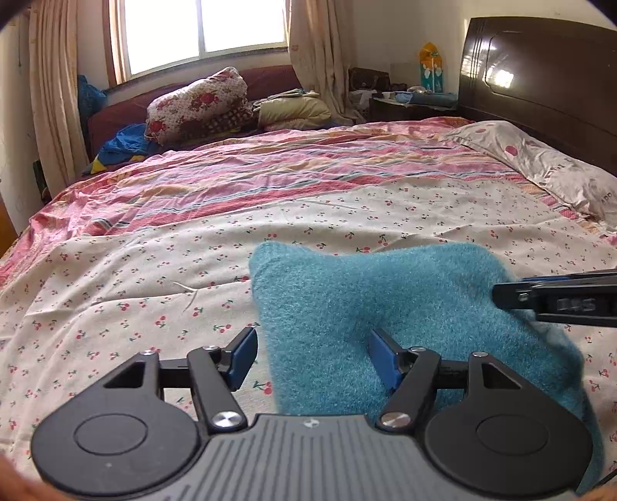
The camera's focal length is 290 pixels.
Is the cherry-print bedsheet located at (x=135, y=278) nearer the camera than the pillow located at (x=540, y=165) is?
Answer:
yep
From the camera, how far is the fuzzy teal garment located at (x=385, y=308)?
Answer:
18.1 cm
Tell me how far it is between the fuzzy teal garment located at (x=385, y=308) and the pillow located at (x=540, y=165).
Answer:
77.8 cm
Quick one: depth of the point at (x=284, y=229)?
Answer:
40.0 cm
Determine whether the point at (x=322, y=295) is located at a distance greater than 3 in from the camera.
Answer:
yep
